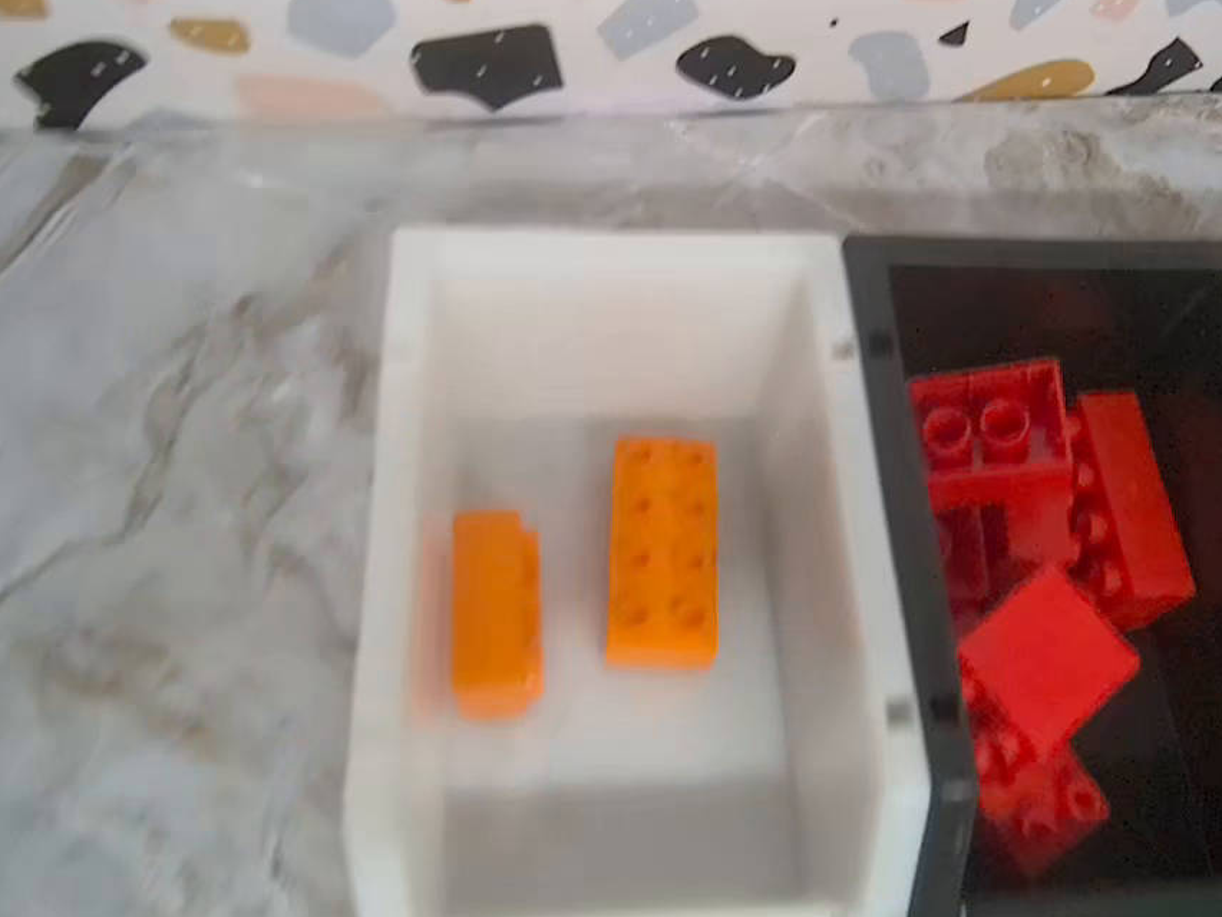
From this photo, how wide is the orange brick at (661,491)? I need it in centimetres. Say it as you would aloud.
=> Three centimetres
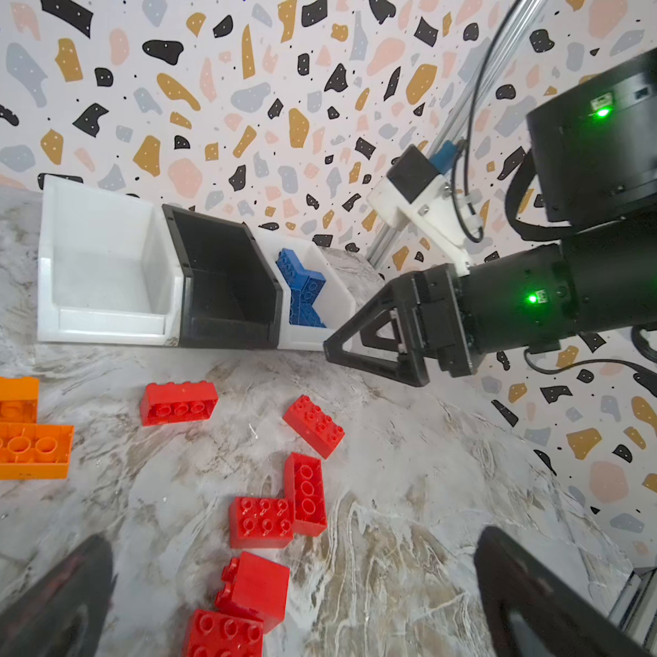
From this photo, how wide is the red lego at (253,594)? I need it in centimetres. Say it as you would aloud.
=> Five centimetres
